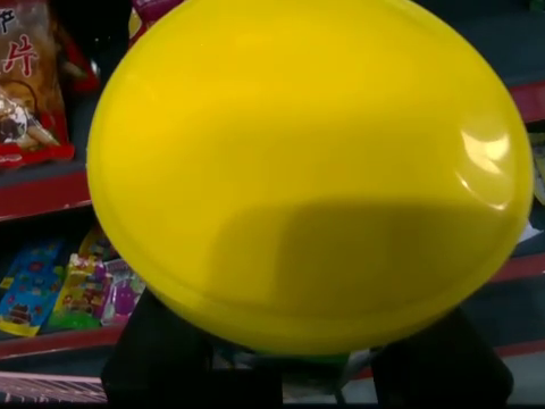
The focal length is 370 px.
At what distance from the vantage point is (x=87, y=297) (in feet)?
2.434

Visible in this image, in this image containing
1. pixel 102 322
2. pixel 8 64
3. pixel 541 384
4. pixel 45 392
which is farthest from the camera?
pixel 541 384

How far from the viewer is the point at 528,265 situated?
721 millimetres

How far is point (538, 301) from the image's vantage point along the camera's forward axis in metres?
1.066

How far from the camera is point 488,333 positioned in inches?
40.01

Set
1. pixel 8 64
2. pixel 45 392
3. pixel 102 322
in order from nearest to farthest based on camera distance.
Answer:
pixel 8 64
pixel 45 392
pixel 102 322

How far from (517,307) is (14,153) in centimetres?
123.0

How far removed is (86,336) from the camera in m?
0.717

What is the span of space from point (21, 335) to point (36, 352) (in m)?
0.049

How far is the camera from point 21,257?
2.709ft

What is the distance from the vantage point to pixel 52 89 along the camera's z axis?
446 millimetres

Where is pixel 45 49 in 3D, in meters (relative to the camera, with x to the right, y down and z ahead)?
(-0.282, -0.193, 0.447)

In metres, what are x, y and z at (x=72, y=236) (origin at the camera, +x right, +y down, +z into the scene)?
(-0.480, 0.078, 0.858)

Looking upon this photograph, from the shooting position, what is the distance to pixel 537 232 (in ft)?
2.409

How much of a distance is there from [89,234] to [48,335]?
9.18 inches

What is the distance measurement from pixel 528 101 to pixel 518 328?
86.5cm

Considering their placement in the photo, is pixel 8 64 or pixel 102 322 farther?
pixel 102 322

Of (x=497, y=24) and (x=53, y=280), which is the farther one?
(x=53, y=280)

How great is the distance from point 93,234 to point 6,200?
44.1 cm

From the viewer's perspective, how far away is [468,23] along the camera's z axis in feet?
1.587

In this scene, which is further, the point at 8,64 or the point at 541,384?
the point at 541,384

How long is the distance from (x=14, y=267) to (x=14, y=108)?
563mm

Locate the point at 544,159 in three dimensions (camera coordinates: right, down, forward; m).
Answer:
(0.584, -0.096, 0.819)
